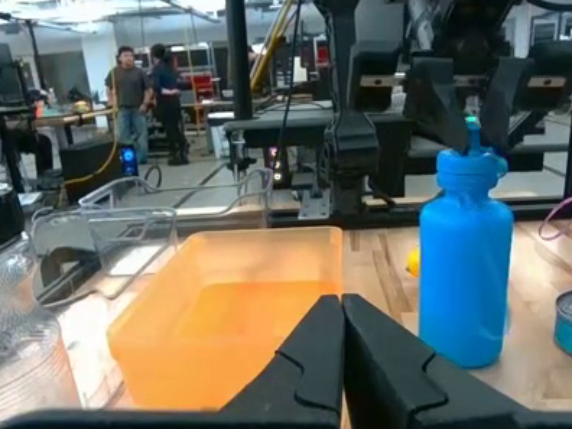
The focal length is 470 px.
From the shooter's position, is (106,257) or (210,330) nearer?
(210,330)

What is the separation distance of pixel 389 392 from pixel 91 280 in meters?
0.631

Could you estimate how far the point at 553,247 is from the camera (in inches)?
24.39

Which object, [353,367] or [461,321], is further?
[461,321]

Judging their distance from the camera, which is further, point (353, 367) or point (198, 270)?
point (198, 270)

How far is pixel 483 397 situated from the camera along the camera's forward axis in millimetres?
60

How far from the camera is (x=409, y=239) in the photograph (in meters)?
0.694

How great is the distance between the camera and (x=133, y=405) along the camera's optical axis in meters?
0.378

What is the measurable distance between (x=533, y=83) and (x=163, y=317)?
39.6 cm

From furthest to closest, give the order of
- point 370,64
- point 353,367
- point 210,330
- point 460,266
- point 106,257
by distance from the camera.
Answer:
point 106,257 → point 210,330 → point 370,64 → point 460,266 → point 353,367

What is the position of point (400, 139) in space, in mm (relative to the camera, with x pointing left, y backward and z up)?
(-260, -1057, 169)

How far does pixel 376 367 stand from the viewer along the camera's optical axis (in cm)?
7.2

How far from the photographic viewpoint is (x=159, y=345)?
0.348m

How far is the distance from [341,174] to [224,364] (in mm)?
448

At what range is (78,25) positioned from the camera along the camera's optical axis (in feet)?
15.524

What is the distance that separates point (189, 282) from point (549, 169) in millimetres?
832

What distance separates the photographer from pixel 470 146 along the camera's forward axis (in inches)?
13.91

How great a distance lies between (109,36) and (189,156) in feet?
4.660

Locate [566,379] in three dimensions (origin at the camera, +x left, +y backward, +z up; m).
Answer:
(-0.225, -0.361, -0.132)

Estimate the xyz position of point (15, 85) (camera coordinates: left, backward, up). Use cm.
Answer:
(216.7, -381.5, 102.8)

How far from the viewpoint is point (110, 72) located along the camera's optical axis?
14.948 feet

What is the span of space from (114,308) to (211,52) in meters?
4.635

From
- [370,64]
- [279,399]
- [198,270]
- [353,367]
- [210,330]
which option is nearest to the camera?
[279,399]
